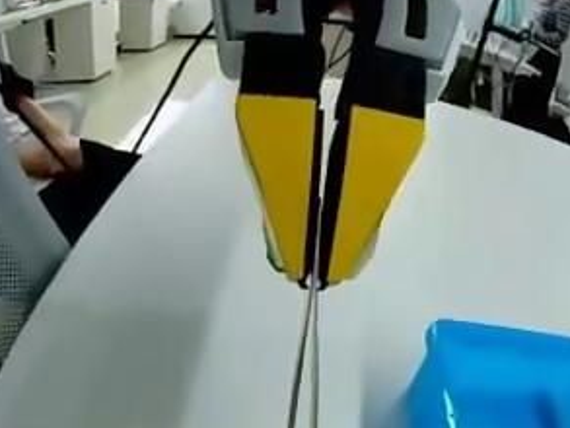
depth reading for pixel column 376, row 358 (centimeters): 23.3
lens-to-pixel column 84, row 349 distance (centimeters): 21.4
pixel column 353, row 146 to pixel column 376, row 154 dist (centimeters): 0.6
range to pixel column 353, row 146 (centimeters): 10.3
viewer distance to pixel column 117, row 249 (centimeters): 28.9
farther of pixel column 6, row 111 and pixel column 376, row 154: pixel column 6, row 111
